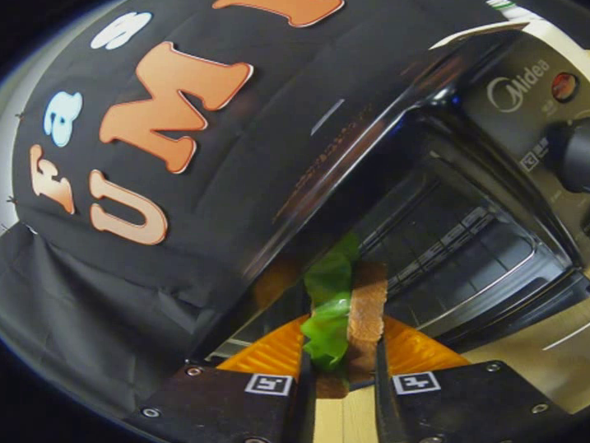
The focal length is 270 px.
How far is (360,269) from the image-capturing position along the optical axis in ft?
0.405

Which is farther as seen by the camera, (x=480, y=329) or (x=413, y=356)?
(x=480, y=329)

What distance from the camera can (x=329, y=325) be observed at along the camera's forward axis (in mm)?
108

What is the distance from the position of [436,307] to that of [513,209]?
12.5 centimetres

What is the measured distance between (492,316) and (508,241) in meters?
0.059

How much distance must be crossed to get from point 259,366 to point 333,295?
0.165 feet

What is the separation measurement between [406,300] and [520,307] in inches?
4.07

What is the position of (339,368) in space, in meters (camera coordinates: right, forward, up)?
(0.016, 0.099, -0.073)

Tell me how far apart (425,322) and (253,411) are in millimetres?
170

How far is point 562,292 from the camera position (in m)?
0.090

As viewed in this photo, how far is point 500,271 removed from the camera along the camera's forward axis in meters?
0.135

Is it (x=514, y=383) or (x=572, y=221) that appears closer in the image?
(x=514, y=383)

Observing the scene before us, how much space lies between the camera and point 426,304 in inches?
7.27

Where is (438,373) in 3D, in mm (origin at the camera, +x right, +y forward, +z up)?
(42, 63, -56)

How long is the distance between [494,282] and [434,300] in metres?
0.054

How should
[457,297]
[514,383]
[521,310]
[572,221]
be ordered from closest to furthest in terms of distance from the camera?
1. [514,383]
2. [572,221]
3. [521,310]
4. [457,297]

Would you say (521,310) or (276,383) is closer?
(276,383)

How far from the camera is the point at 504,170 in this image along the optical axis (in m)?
0.067

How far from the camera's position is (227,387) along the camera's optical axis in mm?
67

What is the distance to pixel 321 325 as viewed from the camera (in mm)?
109

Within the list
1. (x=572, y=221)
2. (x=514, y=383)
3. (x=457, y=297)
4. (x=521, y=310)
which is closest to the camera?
(x=514, y=383)

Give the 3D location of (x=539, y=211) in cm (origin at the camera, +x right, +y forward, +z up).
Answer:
(9.8, 7.6, 0.5)

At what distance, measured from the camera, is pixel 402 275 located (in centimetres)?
22.1
